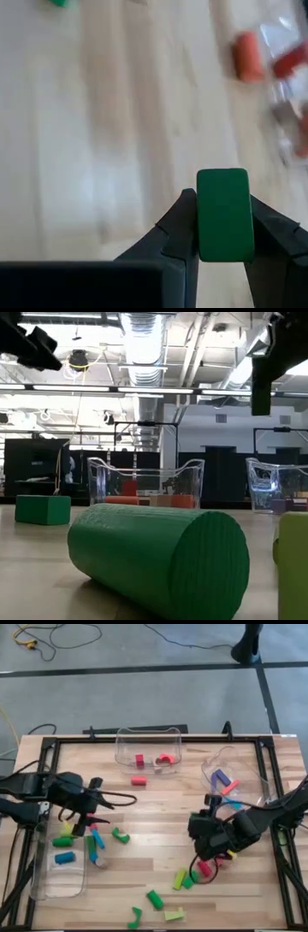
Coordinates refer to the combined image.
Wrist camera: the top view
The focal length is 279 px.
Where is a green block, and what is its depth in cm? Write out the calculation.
Location: (224, 215)
Opposite edges: (222, 169), (227, 262)
Span in the image = √((227 - 222)² + (262 - 169)²) = 93 px
Actual span ≈ 2.6 cm
Distance = focal length · actual span / span in the image = 279 · 2.6 / 93 = 7.8 cm
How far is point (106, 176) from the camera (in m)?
0.26
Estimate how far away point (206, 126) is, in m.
0.34
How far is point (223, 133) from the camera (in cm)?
35.1
